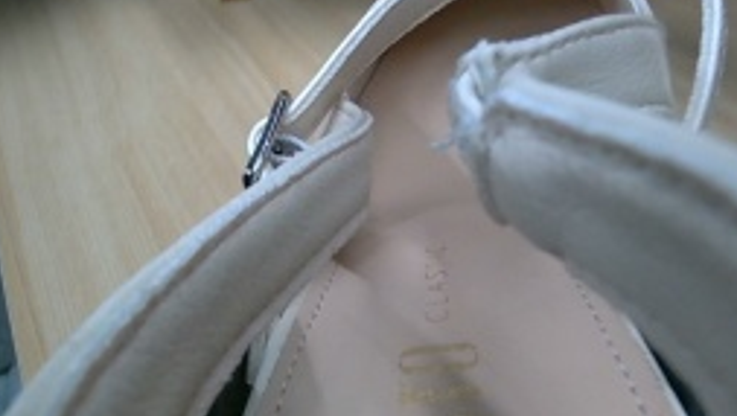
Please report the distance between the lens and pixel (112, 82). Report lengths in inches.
10.9 in.
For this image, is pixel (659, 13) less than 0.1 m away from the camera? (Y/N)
N.
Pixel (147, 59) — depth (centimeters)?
28.3 cm.
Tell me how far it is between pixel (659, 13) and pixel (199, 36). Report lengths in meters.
0.185 m.
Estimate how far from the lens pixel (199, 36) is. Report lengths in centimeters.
28.5 cm.
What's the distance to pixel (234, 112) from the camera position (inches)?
9.6 in.
